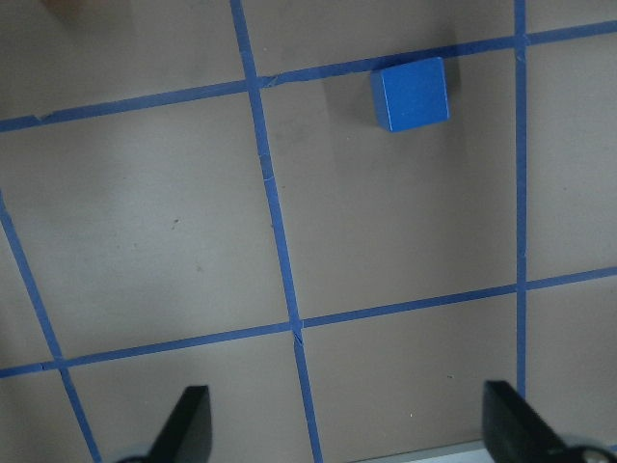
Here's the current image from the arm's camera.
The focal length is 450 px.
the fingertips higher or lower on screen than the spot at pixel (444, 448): higher
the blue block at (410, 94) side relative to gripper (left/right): right
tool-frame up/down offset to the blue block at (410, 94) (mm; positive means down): -144
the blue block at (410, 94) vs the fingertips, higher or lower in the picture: higher
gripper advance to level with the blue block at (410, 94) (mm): 212
